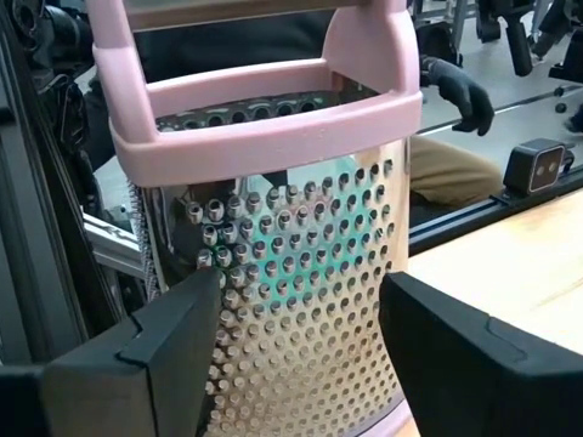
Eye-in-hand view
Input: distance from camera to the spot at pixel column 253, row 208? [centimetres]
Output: ~13.2 cm
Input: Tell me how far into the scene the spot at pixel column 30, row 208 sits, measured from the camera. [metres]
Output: ~0.131 m
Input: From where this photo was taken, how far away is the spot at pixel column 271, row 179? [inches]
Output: ~5.1 in
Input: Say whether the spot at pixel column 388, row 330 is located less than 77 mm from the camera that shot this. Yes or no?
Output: No
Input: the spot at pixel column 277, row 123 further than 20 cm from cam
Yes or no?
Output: No
